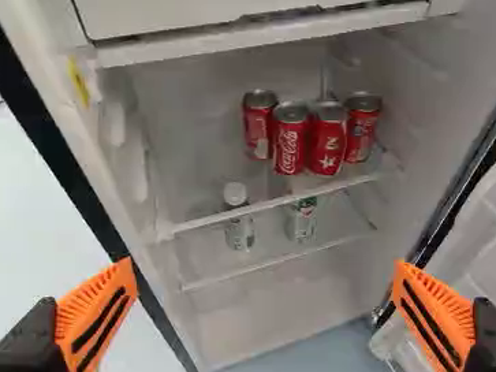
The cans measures 2.0 in across.
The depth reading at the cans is 18.5 in.
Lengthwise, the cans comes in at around 4.3 in.
